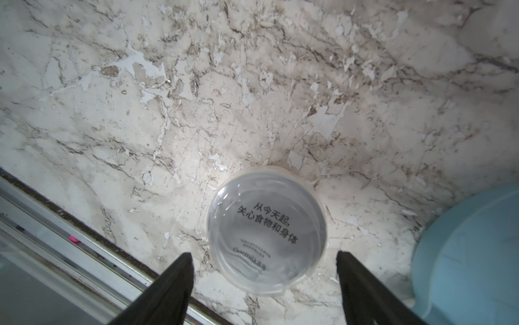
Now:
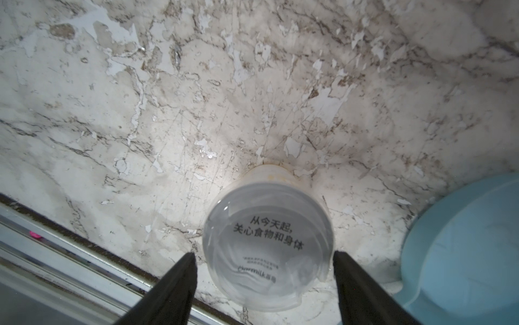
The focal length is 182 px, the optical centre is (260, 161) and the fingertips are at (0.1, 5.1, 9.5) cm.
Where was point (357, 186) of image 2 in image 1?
[359, 196]
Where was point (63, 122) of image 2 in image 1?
[104, 142]
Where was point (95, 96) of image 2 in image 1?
[130, 120]
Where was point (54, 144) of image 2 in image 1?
[96, 160]
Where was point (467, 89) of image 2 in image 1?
[461, 102]
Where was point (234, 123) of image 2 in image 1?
[243, 139]
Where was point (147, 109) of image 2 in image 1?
[170, 129]
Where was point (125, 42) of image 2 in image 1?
[155, 77]
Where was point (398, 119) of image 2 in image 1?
[394, 132]
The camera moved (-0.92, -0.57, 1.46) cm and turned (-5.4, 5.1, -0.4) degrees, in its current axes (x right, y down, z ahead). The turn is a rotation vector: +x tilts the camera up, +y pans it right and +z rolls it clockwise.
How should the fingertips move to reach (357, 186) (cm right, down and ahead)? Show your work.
Same point in image 1: (359, 196)
Lens distortion: small
Corrected for the turn = (359, 196) rotated by (5.4, -5.1, 0.4) degrees = (338, 178)
Shift in x = 338 − 357 = -19 px
Pixels from centre = 338 − 260 = 78 px
Depth = (focal length × move right − pixels from centre × move ahead) / shift = (182 × (-0.92) − 78 × 1.46) / (-19) = (-167.44 − 113.88) / (-19) = -281.32 / (-19) = 14.8 cm
Right of the camera ≈ 7.8 cm
Down from the camera ≈ 1.9 cm
Offset = (right, down, depth) − fingertips = (7.8, 1.9, 14.8) − (0.1, 5.1, 9.5) = (7.7, -3.2, 5.3) cm
Between the fingers? no
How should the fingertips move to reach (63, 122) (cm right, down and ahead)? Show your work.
Same point in image 1: (104, 142)
Lens distortion: small
Corrected for the turn = (104, 142) rotated by (5.4, -5.1, 0.4) degrees = (71, 121)
Shift in x = 71 − 63 = 8 px, too small to triangulate
Depth by eye ≈ 14.4 cm
Right of the camera ≈ -15.6 cm
Down from the camera ≈ -2.8 cm
Offset = (right, down, depth) − fingertips = (-15.6, -2.8, 14.4) − (0.1, 5.1, 9.5) = (-15.7, -7.9, 4.9) cm
Between the fingers? no
